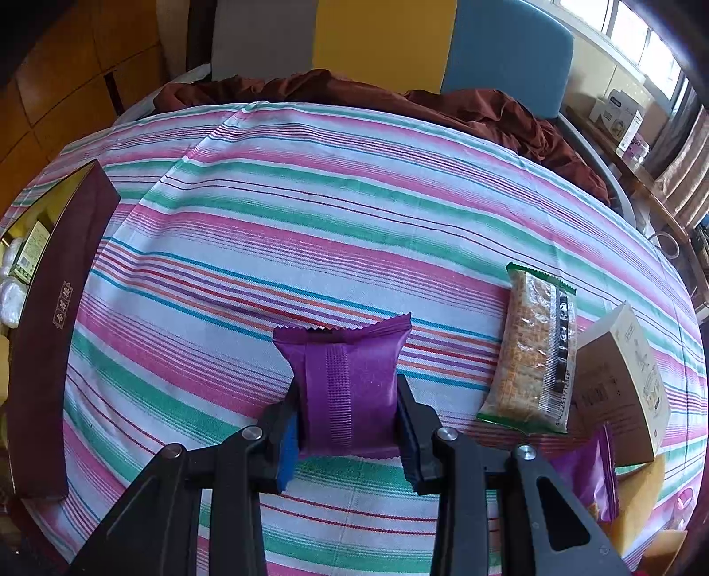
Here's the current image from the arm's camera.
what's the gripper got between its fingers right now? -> it's holding a small purple wrapped packet.
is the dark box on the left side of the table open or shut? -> it's open, and you can see things inside it.
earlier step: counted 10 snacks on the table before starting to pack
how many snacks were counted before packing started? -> 10 snacks
Compute the depth of the spot at <523, 278> in camera coordinates. -> The spot at <523, 278> has a depth from the camera of 14.5cm.
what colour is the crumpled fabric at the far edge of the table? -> it's a reddish brown.
How far into the scene is the small purple foil snack packet at <344, 390>, counting from the camera? -> The distance between the camera and the small purple foil snack packet at <344, 390> comes out to 9.7cm.
